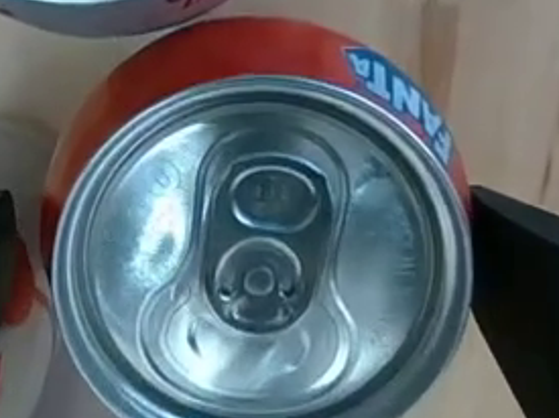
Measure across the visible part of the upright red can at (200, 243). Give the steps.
Physical size ≈ 5.9 cm
Endpoints: (46, 251), (466, 231)
Size in the image = √((466 - 46)² + (251 - 231)²) = 420 px
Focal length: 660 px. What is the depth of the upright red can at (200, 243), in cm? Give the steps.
Distance from the camera = focal length × physical size / size in the image = 660 × 5.9 / 420 = 9.3 cm
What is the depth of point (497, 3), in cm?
19.7
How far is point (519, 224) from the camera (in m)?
0.093
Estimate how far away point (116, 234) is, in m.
0.094
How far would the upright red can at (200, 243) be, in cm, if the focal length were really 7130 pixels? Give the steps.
Distance from the camera = focal length × physical size / size in the image = 7130 × 5.9 / 420 = 100.2 cm
